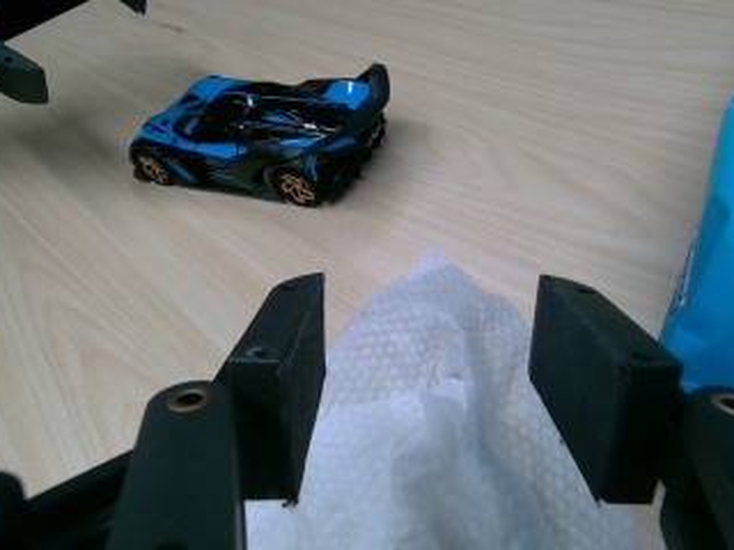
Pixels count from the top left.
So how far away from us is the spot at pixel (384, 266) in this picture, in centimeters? Around 19.5cm.
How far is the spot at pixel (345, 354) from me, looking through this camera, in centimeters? Around 16.1cm.
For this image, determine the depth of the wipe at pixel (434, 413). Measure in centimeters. Around 14.4cm.
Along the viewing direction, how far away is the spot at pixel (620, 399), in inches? Around 2.7in.
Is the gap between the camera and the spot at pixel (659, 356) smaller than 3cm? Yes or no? No.
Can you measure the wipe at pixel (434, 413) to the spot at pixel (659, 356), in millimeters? Around 84mm.
